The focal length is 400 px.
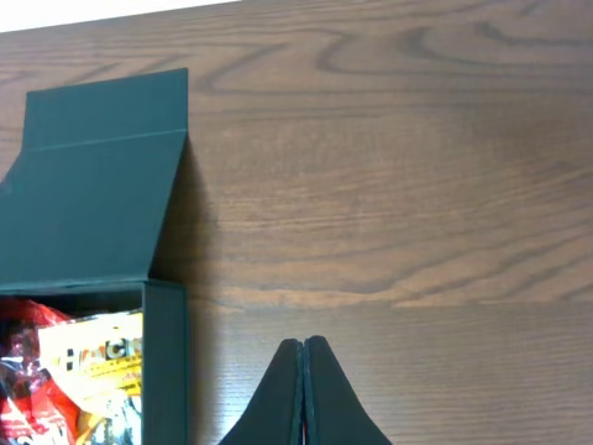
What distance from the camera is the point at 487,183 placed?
378mm

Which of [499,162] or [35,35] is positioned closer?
[499,162]

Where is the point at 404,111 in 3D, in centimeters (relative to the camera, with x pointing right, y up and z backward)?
(11.0, 11.2, -40.5)

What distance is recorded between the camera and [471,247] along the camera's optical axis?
1.205 feet

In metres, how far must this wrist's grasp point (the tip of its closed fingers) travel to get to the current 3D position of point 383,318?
0.287

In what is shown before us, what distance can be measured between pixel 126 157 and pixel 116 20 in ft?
0.636

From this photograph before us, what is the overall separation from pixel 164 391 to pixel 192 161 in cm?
22.6

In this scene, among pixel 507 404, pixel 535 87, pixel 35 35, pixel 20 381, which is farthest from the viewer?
pixel 35 35

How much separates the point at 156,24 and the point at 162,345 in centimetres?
36.8

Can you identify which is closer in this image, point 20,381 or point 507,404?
point 507,404

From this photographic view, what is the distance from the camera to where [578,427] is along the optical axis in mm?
325

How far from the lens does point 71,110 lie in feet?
1.508

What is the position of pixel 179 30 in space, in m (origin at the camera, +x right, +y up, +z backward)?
(-0.136, 0.225, -0.465)

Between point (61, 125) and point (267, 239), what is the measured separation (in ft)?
0.917

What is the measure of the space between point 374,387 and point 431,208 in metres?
0.172

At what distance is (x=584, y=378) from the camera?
1.089 feet

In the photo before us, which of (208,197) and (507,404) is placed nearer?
(507,404)

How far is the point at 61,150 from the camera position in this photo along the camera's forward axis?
443 mm

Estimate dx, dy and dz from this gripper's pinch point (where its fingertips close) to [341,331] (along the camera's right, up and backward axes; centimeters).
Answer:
(4.1, -6.6, -27.3)

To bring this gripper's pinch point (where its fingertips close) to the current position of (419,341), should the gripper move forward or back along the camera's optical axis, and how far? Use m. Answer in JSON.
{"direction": "forward", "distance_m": 0.262}

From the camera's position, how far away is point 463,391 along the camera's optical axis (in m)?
0.343

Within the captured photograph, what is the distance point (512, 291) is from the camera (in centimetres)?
35.4

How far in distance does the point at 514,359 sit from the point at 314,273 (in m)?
0.188

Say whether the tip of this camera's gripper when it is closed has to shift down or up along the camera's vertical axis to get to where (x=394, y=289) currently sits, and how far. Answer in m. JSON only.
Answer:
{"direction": "down", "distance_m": 0.028}

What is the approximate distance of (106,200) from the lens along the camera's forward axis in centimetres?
37.9

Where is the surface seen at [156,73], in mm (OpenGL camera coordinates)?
(-160, 170, -456)

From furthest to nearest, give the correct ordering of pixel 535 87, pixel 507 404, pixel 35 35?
pixel 35 35
pixel 535 87
pixel 507 404
